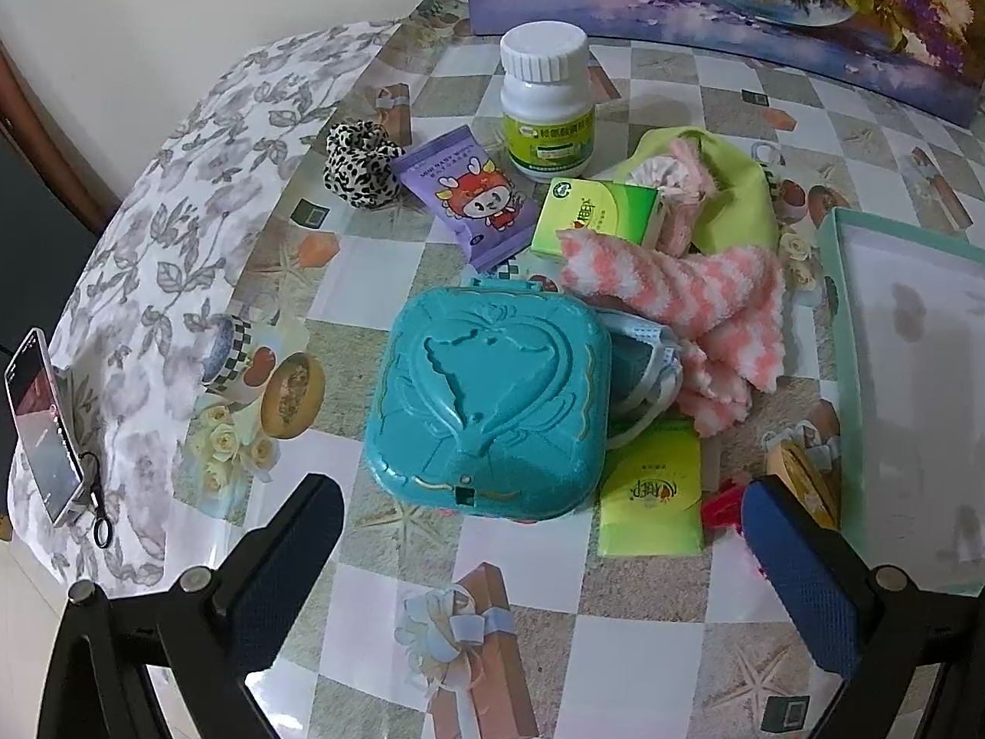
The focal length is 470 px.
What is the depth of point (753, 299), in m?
0.230
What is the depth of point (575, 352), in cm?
16.1
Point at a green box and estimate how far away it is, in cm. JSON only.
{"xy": [597, 213], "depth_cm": 24.4}
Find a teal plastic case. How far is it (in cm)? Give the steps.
Location: (489, 400)
Edge pixels: (376, 384), (609, 412)
Size in the image = √((609 - 376)² + (412 - 384)²) = 235 px
Actual size ≈ 8.2 cm
Depth = focal length × actual size / size in the image = 470 × 8.2 / 235 = 16.4 cm
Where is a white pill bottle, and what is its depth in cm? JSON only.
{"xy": [547, 102], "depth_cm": 25.0}
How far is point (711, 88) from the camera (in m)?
0.357
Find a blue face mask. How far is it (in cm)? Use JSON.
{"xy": [646, 366], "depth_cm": 17.4}
